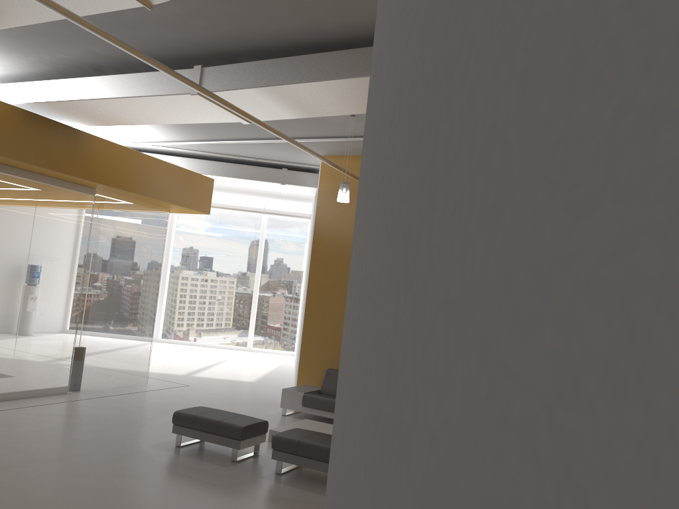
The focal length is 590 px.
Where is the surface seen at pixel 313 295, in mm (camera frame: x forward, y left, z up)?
(10503, 468, -740)

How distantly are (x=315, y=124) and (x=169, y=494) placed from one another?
553 cm

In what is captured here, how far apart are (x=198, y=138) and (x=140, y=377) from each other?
445 centimetres

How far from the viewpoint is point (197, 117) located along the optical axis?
24.3 ft

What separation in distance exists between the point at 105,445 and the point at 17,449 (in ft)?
2.92

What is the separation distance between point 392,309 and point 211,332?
17.6 metres

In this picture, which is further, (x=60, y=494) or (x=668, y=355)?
(x=60, y=494)

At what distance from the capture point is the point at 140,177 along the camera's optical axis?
9.70m

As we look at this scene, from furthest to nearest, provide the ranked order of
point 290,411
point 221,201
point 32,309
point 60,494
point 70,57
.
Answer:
point 221,201 → point 290,411 → point 32,309 → point 70,57 → point 60,494

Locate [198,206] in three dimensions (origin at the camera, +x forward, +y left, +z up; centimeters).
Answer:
(1106, 265, 90)

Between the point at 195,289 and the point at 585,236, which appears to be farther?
the point at 195,289

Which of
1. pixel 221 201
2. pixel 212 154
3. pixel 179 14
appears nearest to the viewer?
pixel 179 14

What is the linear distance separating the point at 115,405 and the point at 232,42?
5625 mm

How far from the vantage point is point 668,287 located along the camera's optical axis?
357 mm

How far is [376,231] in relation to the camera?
178cm

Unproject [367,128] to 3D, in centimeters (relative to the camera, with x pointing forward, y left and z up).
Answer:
(246, -12, 53)

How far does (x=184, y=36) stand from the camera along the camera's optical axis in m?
6.16

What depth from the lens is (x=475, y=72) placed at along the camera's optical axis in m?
0.85

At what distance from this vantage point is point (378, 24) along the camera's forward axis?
245 cm

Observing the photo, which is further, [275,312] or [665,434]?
[275,312]

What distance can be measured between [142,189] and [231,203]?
330 inches

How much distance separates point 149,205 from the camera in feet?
34.8

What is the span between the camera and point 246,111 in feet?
22.8
